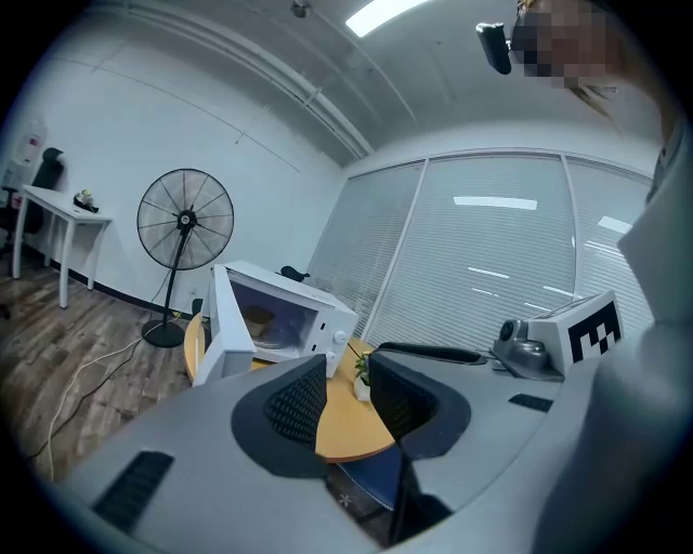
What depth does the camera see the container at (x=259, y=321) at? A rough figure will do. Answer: Roughly 50 cm.
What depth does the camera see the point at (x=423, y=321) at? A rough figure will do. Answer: Roughly 90 cm.
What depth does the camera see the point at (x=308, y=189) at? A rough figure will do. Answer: Roughly 192 cm.
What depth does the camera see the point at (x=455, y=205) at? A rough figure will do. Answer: Roughly 97 cm.
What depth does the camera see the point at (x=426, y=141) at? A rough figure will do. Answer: Roughly 132 cm.
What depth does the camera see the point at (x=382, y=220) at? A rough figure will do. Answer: Roughly 138 cm.
